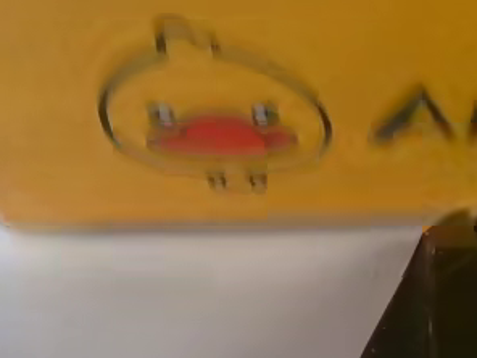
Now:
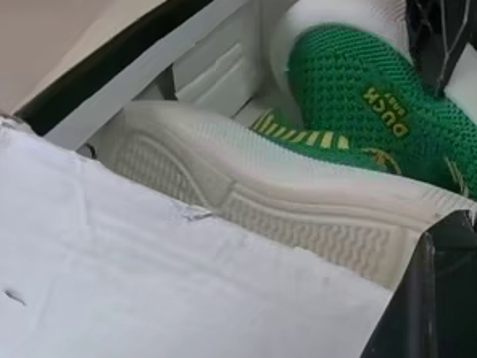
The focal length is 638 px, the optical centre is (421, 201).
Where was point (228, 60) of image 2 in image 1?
out of view
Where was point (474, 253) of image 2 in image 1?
on the gripper
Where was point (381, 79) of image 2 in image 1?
out of view
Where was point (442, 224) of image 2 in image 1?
on the gripper
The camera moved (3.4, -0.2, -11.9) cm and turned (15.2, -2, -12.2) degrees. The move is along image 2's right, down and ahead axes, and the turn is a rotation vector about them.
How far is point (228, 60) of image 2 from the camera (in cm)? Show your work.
Match in image 1: out of view, so can't triangulate
Estimated depth ~ 22.1 cm
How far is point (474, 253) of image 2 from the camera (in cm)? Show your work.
Match in image 1: it moves with the camera, so can't triangulate
Estimated depth ~ 7.7 cm
